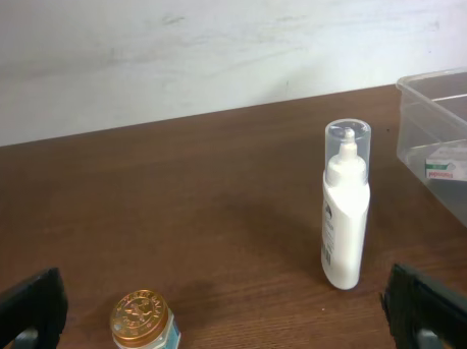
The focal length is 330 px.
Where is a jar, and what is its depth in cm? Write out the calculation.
Position in the image: (142, 323)
Endpoints: (110, 319), (173, 319)
Size in the image = 173 - 110 = 63 px
Real size ≈ 4.3 cm
Depth = focal length × real size / size in the image = 330 × 4.3 / 63 = 22.5 cm
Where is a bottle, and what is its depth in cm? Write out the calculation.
Position in the image: (346, 189)
Endpoints: (324, 203), (368, 205)
Size in the image = √((368 - 324)² + (205 - 203)²) = 44 px
Real size ≈ 3.0 cm
Depth = focal length × real size / size in the image = 330 × 3.0 / 44 = 22.5 cm
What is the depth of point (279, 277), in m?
0.296
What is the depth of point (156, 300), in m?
0.231
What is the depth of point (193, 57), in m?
0.575
